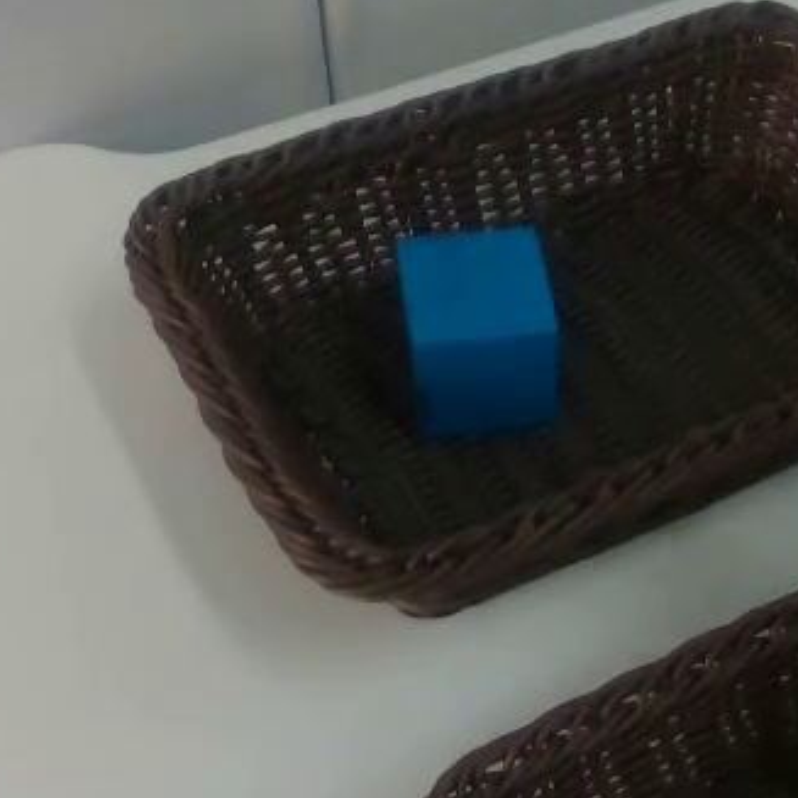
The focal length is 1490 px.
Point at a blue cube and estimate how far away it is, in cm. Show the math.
Pixel: (477, 289)
Edge pixels: (469, 233), (495, 429)
Size in the image = sqrt((495 - 469)^2 + (429 - 233)^2) = 198 px
True size: about 6.8 cm
Depth = focal length * true size / size in the image = 1490 * 6.8 / 198 = 51.2 cm
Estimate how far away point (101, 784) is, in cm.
47.0
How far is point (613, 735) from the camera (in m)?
0.429
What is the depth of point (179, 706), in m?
0.487
